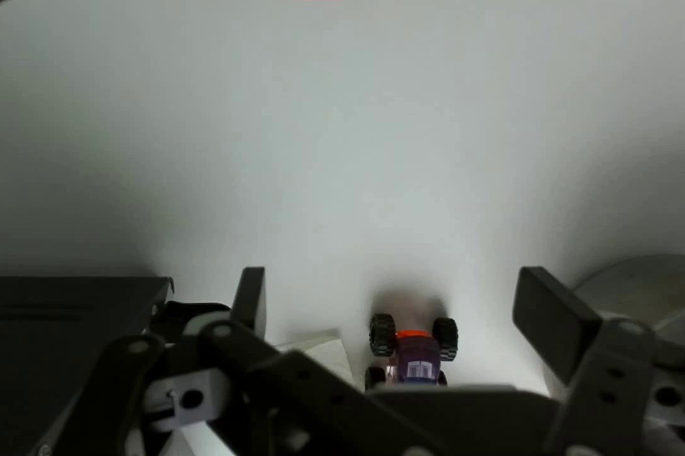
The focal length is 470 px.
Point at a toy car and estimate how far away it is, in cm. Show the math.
Pixel: (413, 349)
Opposite edges: (372, 351), (455, 357)
Size in the image = √((455 − 372)² + (357 − 351)²) = 83 px
Physical size ≈ 5.2 cm
Distance from the camera = focal length × physical size / size in the image = 470 × 5.2 / 83 = 29.4 cm
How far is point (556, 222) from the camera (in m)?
0.283
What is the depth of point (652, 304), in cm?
23.5
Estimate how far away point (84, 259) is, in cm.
30.8
